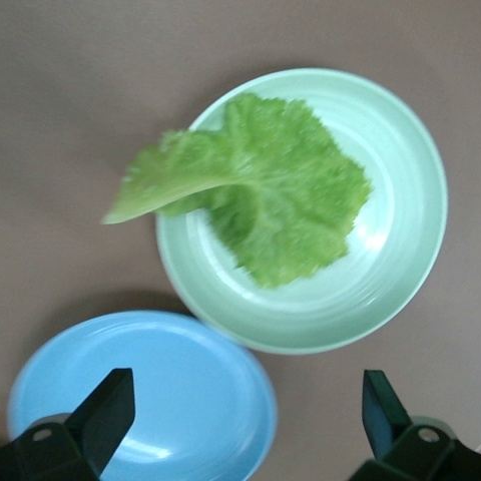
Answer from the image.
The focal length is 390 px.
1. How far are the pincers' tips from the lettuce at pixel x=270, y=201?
~0.130 metres
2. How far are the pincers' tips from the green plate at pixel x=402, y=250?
~0.177 metres
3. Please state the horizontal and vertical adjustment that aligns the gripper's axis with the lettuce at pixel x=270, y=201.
right by 0.008 metres, up by 0.082 metres
